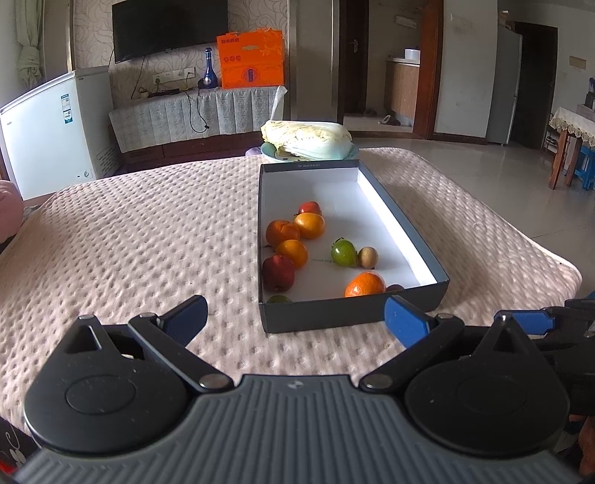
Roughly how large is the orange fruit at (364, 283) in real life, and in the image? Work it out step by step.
Real span ~ 3.4 cm
Edge pixels: (347, 285), (384, 281)
Span in the image = sqrt((384 - 347)**2 + (285 - 281)**2) = 37 px
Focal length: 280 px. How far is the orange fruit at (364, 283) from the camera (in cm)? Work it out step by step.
Distance from the camera = focal length * real span / span in the image = 280 * 3.4 / 37 = 25.7 cm
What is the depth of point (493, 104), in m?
2.31
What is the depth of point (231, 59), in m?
1.46
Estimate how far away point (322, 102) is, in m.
2.10
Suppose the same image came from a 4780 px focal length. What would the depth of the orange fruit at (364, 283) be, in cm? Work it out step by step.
Distance from the camera = focal length * real span / span in the image = 4780 * 3.4 / 37 = 439.2 cm
